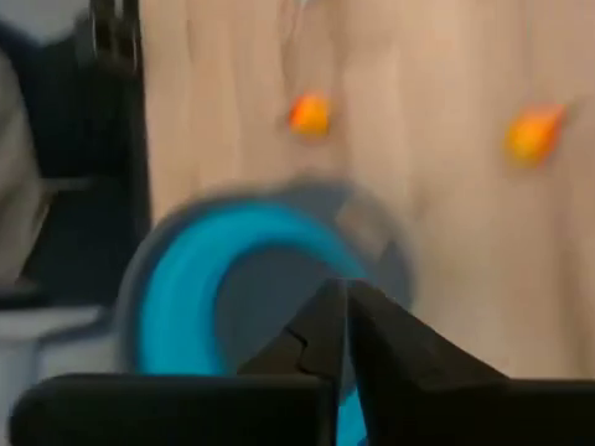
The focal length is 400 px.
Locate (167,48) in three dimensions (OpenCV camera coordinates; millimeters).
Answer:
(-119, -161, 377)

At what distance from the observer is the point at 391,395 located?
0.206ft

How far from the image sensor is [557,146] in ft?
0.791

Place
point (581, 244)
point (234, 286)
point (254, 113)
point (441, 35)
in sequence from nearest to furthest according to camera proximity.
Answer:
1. point (581, 244)
2. point (441, 35)
3. point (234, 286)
4. point (254, 113)

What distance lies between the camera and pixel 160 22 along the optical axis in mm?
380

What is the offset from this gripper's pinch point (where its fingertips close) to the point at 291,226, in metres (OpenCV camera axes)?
(-0.018, -0.017, 0.156)

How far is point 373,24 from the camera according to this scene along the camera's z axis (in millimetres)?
291

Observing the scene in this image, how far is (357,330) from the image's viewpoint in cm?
8.4

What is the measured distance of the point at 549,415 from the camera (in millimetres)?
33

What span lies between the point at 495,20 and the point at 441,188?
114mm

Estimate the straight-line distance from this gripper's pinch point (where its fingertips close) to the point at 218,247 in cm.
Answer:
19.3

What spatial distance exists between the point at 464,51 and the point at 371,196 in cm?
11.5

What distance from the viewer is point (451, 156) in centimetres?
26.8

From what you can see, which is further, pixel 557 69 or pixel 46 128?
pixel 46 128

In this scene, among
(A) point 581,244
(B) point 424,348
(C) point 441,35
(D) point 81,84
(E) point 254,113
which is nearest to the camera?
(B) point 424,348

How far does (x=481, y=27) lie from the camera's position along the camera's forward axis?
25.9cm

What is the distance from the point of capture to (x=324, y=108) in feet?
1.010

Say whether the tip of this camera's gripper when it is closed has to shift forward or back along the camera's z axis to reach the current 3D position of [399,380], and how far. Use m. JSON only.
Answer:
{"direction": "back", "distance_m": 0.050}

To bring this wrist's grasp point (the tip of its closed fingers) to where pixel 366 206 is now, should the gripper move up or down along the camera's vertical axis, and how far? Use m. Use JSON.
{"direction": "up", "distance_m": 0.032}

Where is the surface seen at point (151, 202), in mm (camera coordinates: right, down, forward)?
(-138, -19, 389)

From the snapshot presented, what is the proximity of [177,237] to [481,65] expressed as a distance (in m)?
0.233

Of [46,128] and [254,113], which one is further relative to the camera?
[46,128]

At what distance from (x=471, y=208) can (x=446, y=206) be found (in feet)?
0.052

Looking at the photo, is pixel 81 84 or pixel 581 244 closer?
pixel 581 244

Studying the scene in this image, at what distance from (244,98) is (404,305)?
0.211 metres

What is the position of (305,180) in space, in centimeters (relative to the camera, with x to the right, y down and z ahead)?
(0.7, -3.3, 31.7)

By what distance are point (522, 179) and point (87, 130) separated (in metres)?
0.410
